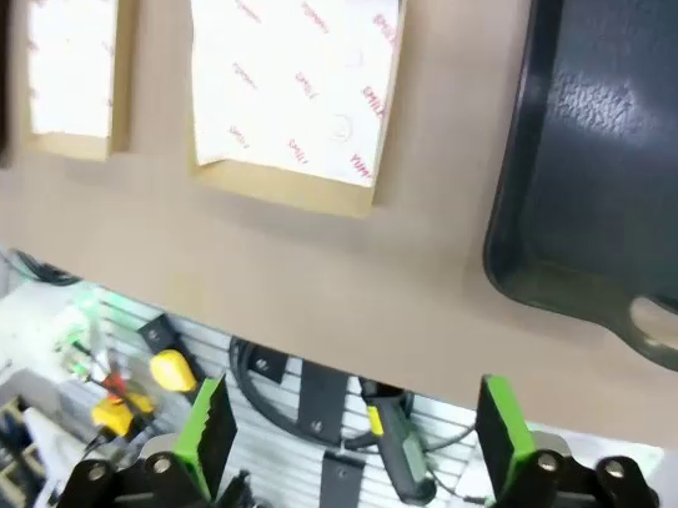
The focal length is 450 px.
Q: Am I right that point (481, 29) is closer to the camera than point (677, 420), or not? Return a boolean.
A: True
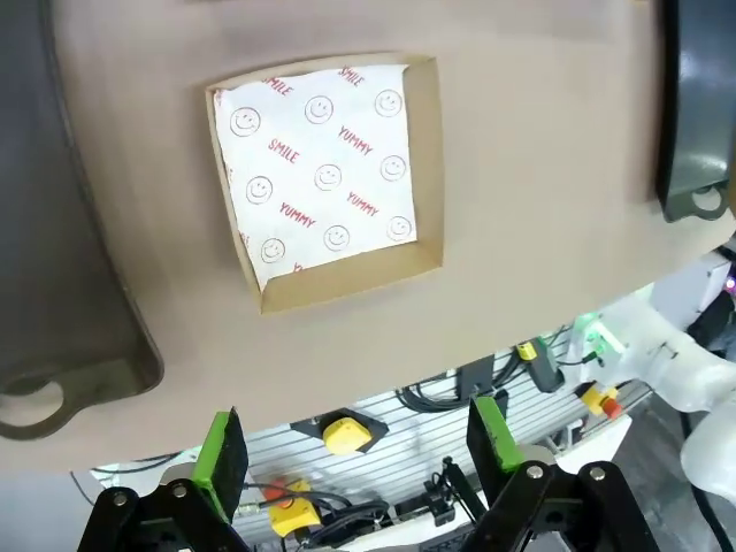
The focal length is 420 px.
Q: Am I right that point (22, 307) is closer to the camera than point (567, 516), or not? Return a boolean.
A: False
